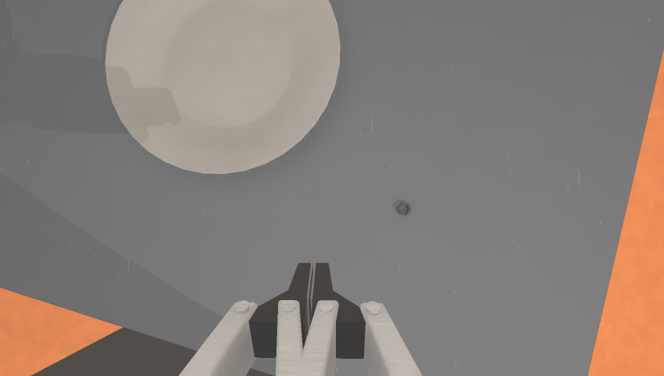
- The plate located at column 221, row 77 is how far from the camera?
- About 35.7 centimeters
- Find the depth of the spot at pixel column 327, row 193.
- About 34.6 centimeters
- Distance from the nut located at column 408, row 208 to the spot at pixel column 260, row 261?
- About 17.0 centimeters
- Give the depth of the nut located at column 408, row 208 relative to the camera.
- About 33.4 centimeters
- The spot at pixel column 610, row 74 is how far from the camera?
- About 33.4 centimeters
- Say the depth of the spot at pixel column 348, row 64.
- About 35.3 centimeters
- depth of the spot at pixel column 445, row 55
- About 34.7 centimeters
